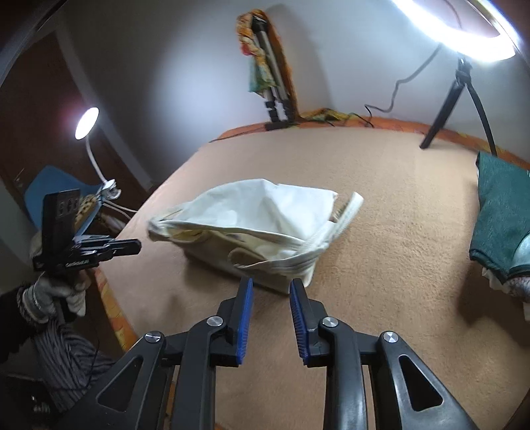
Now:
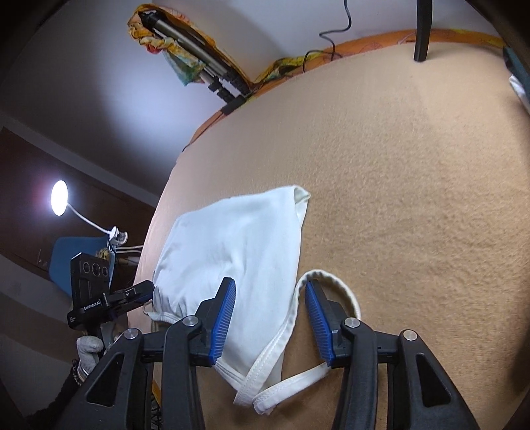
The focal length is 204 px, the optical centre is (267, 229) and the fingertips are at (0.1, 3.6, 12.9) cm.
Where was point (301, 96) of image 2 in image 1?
[339, 142]
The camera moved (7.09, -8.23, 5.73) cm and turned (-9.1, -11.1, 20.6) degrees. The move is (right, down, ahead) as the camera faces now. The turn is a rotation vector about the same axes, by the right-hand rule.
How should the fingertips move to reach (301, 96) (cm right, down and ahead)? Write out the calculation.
Same point in image 1: (339, 142)
Lens distortion: noticeable, but triangulation still works here
Corrected for the turn = (339, 142) rotated by (9.1, 11.1, -20.6) degrees = (347, 59)
Parallax in x = 347 - 301 = 46 px
Pixels from centre = 347 - 267 = 80 px
Depth = (focal length × move right - pixels from centre × move ahead) / parallax = (204 × 7.09 - 80 × 5.73) / 46 = (1446.36 - 458.4) / 46 = 987.96 / 46 = 21.5 cm
Right of the camera ≈ 4.4 cm
Down from the camera ≈ -16.8 cm
Offset = (right, down, depth) - fingertips = (4.4, -16.8, 21.5) - (0.1, 3.6, 12.9) = (4.3, -20.4, 8.6) cm
If I closed now, would that point be between the fingertips? no
